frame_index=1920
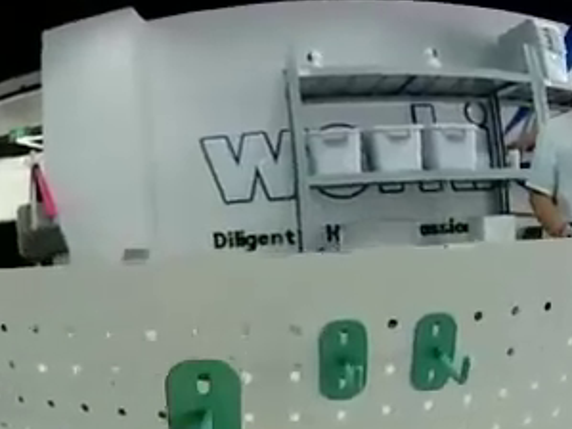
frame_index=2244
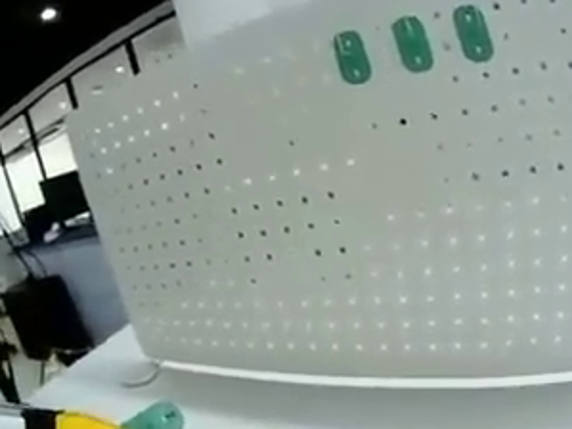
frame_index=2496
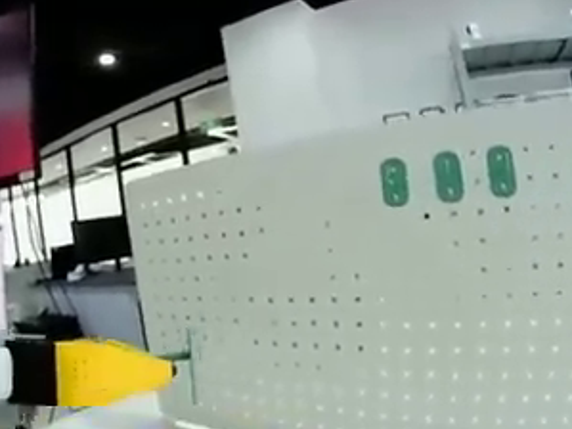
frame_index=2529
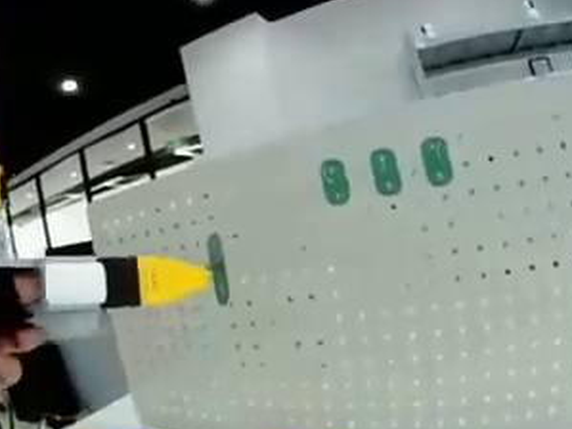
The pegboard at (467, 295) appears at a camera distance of 36 centimetres.
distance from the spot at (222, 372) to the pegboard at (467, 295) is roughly 31 centimetres
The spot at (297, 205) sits 42 centimetres from the camera.
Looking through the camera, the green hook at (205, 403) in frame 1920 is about 12 centimetres away.
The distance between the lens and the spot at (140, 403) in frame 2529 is 54 centimetres.
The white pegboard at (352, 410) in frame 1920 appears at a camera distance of 20 centimetres.
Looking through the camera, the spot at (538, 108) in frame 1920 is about 202 centimetres away.
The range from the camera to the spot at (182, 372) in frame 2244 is 50 centimetres.
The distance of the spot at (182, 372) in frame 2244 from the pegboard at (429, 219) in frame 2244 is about 37 centimetres.
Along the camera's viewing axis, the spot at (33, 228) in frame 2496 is 498 centimetres out.
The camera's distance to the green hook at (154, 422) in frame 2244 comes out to 22 centimetres.
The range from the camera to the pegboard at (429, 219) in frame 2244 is 33 centimetres.
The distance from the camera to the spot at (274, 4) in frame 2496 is 307 centimetres.
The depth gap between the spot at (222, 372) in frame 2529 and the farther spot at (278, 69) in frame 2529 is 239 centimetres.
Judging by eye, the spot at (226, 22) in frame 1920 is 259 centimetres from the camera.
